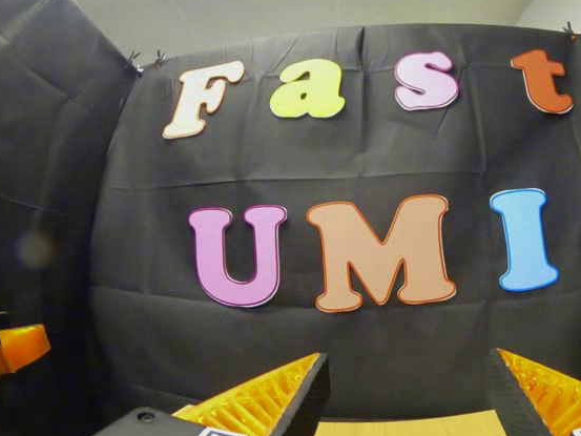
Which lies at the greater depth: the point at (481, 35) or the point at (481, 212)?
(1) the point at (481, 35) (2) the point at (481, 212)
1
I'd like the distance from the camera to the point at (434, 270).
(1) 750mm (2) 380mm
1
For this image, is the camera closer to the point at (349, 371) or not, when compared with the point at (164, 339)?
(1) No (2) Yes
2
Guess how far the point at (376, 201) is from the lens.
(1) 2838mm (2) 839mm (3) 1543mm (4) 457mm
2
